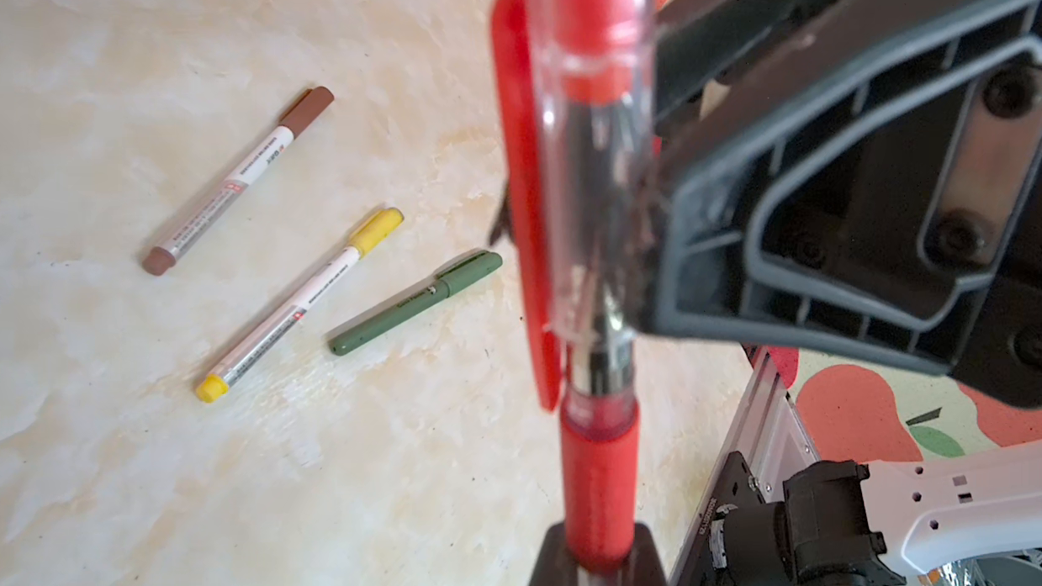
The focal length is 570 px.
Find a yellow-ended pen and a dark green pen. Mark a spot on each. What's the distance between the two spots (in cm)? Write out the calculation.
Yellow-ended pen: pixel (245, 355), depth ~ 25.9 cm
Dark green pen: pixel (480, 264), depth ~ 39.3 cm
Difference in the image plane ~ 8.6 cm
Depth difference = 39.3 - 25.9 = 13.4 cm
Total distance = sqrt(difference in the image plane**2 + depth difference**2) = sqrt(8.6**2 + 13.4**2) = 15.9 cm
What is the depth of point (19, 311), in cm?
21.1
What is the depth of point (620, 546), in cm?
7.9
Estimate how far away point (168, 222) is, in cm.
26.2
